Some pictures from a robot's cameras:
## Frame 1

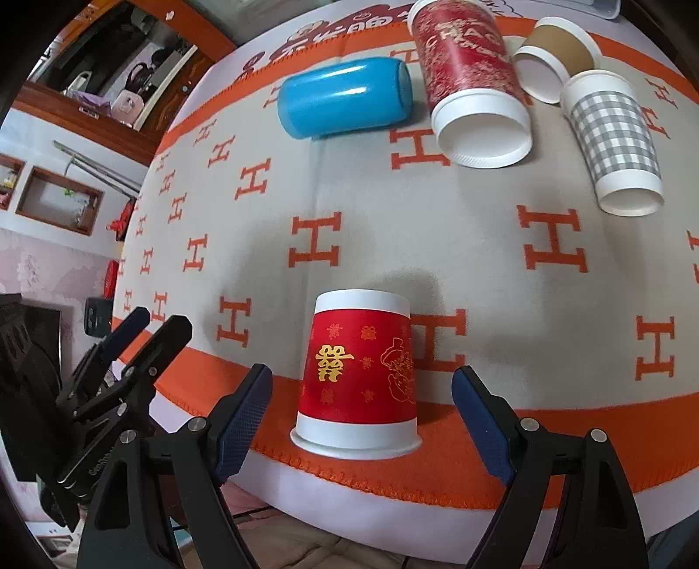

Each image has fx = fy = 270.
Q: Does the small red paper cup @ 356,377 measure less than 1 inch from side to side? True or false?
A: false
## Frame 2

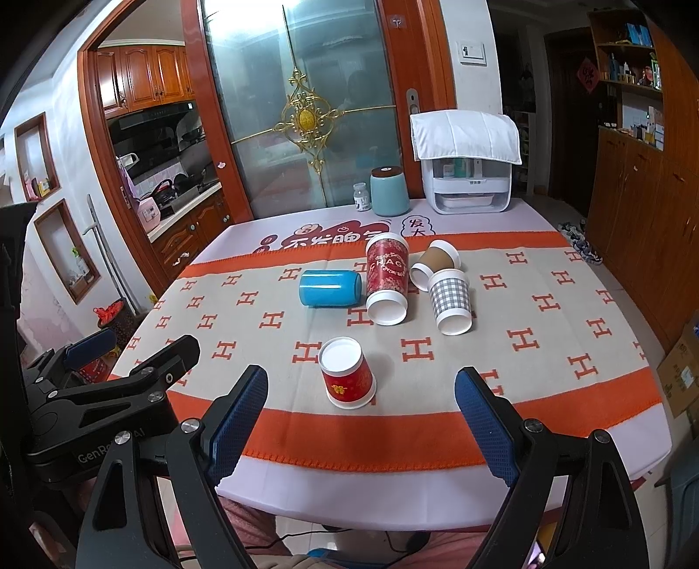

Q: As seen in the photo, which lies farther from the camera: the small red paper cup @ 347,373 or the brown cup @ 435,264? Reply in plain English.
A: I'd go with the brown cup.
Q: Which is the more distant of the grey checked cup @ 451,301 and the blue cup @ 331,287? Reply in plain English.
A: The blue cup sits farther back.
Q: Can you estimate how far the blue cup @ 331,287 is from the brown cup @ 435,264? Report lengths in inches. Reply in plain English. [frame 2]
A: Just about 7.5 inches.
